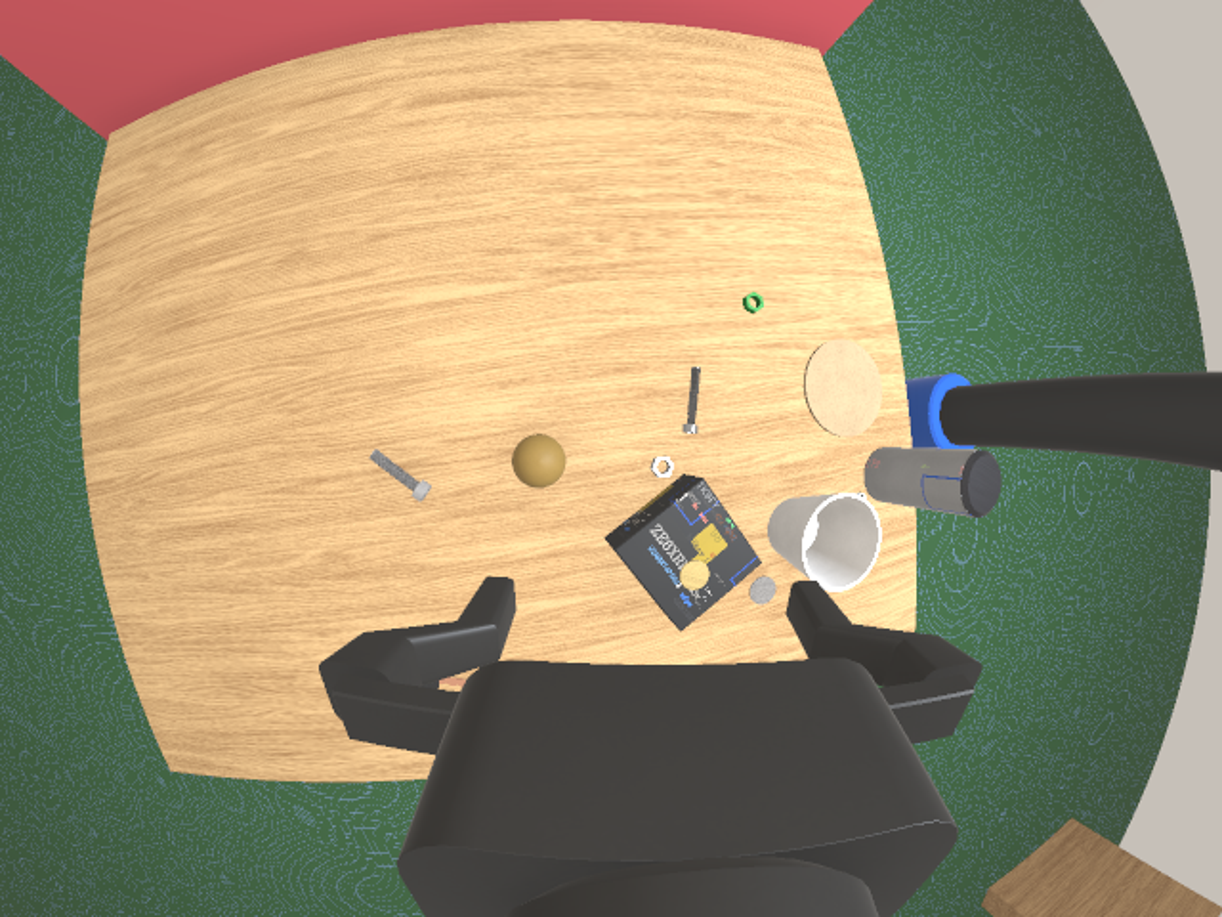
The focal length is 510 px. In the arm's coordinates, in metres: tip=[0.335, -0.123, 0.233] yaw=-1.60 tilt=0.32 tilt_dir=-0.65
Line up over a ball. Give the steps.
Ball: pixel (539, 461)
Going straight down, the gripper lands at: (560, 491)
Error right in the image ≈ -0.019 m
Error up in the image ≈ 0.025 m
Image right, in the arm's axes = (cos(yaw), sin(yaw)) = (cos(-1.60), sin(-1.60)) = (-0.029, -1.000)
Image up, in the arm's axes = (-sin(yaw), cos(yaw)) = (1.000, -0.029)
Move = error right × image right + error up × image up = -0.019 × (-0.029, -1.000) + 0.025 × (1.000, -0.029) = (0.026, 0.018) m
Target = tip + move = (0.335, -0.123) + (0.026, 0.018) = (0.361, -0.105) m
Distance to move = √(0.026² + 0.018²) = 0.032 m
Lined up already (within 0.02 m)? 0.032 ≥ 0.02, so no
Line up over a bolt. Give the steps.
Bolt: pixel (401, 476)
Going straight down, the gripper lands at: (560, 491)
Error right in the image ≈ -0.122 m
Error up in the image ≈ 0.010 m
Image right, in the arm's axes = (cos(yaw), sin(yaw)) = (cos(-1.60), sin(-1.60)) = (-0.029, -1.000)
Image up, in the arm's axes = (-sin(yaw), cos(yaw)) = (1.000, -0.029)
Move = error right × image right + error up × image up = -0.122 × (-0.029, -1.000) + 0.010 × (1.000, -0.029) = (0.014, 0.122) m
Target = tip + move = (0.335, -0.123) + (0.014, 0.122) = (0.349, -0.001) m
Distance to move = √(0.014² + 0.122²) = 0.123 m
Lined up already (within 0.02 m)? 0.123 ≥ 0.02, so no
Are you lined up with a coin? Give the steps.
Coin: pixel (694, 574)
Going straight down, the gripper lands at: (560, 491)
Error right in the image ≈ 0.095 m
Error up in the image ≈ -0.055 m
Image right, in the arm's axes = (cos(yaw), sin(yaw)) = (cos(-1.60), sin(-1.60)) = (-0.029, -1.000)
Image up, in the arm's axes = (-sin(yaw), cos(yaw)) = (1.000, -0.029)
Move = error right × image right + error up × image up = 0.095 × (-0.029, -1.000) + (-0.055) × (1.000, -0.029) = (-0.058, -0.093) m
Target = tip + move = (0.335, -0.123) + (-0.058, -0.093) = (0.277, -0.216) m
Distance to move = √((-0.058)² + (-0.093)²) = 0.110 m
Lined up (within 0.02 m)? 0.110 ≥ 0.02, so no
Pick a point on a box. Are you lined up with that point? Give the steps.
Box: pixel (678, 541)
Going straight down, the gripper lands at: (560, 491)
Error right in the image ≈ 0.082 m
Error up in the image ≈ -0.031 m
Image right, in the arm's axes = (cos(yaw), sin(yaw)) = (cos(-1.60), sin(-1.60)) = (-0.029, -1.000)
Image up, in the arm's axes = (-sin(yaw), cos(yaw)) = (1.000, -0.029)
Move = error right × image right + error up × image up = 0.082 × (-0.029, -1.000) + (-0.031) × (1.000, -0.029) = (-0.033, -0.081) m
Target = tip + move = (0.335, -0.123) + (-0.033, -0.081) = (0.302, -0.204) m
Distance to move = √((-0.033)² + (-0.081)²) = 0.087 m
Lined up (within 0.02 m)? 0.087 ≥ 0.02, so no
